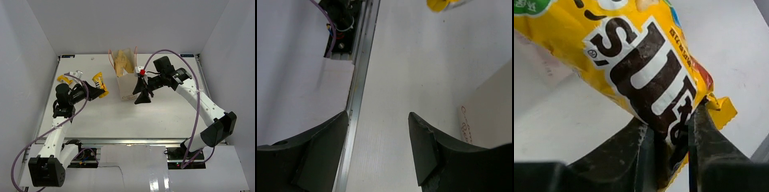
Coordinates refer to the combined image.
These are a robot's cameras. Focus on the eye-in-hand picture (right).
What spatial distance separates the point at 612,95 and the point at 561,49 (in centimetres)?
2.2

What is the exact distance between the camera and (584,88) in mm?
413

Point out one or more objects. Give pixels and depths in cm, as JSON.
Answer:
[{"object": "packet", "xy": [599, 32], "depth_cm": 9.7}]

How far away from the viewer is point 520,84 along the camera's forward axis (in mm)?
367

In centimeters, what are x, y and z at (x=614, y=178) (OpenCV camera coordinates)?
(-0.5, 1.6, 6.4)

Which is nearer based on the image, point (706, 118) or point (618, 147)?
point (618, 147)

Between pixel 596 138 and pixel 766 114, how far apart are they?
384 mm

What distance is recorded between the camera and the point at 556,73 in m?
0.37

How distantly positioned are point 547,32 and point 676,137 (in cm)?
5.6

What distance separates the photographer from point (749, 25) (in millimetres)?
719

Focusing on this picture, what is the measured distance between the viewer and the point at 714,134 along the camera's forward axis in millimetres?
100

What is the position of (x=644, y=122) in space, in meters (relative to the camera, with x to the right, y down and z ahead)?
(0.001, 0.009, 0.115)

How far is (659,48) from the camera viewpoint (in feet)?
0.36

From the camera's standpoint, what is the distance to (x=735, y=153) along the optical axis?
8.6 centimetres

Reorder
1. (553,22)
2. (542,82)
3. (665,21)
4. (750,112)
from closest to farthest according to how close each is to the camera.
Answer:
(553,22) < (665,21) < (542,82) < (750,112)

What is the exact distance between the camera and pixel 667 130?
0.12 meters

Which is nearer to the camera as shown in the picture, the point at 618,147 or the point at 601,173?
the point at 601,173

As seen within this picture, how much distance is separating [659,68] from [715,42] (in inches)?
20.92
